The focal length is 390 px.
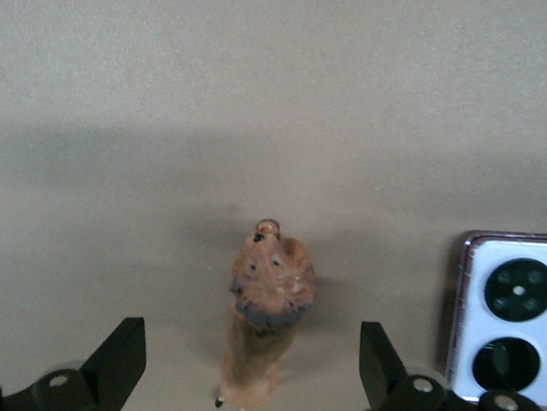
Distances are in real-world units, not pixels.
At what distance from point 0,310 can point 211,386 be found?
132 millimetres

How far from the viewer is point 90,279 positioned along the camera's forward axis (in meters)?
0.218

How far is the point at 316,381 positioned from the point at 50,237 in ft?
0.549

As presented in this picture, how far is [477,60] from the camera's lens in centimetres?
17.2

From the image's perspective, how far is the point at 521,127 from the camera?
0.578ft

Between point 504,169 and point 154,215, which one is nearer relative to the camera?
point 504,169

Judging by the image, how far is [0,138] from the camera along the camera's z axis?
0.676 ft

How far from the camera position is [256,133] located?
0.190 m

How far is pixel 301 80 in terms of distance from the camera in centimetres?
18.2

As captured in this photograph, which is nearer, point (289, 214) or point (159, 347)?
point (289, 214)

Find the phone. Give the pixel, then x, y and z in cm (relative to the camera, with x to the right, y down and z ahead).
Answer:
(527, 315), at (11.7, 5.1, 17.7)

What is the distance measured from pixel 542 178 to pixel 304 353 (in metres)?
0.148

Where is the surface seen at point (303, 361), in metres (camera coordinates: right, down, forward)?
(0.016, 0.086, 0.214)

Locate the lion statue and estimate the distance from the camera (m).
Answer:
(265, 311), 0.130 m

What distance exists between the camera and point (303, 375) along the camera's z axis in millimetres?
216

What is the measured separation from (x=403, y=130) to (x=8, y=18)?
20.2 cm

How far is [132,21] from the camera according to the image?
0.185 meters

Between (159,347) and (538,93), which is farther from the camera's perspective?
(159,347)

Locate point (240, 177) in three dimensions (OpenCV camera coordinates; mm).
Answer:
(-16, -14, 196)
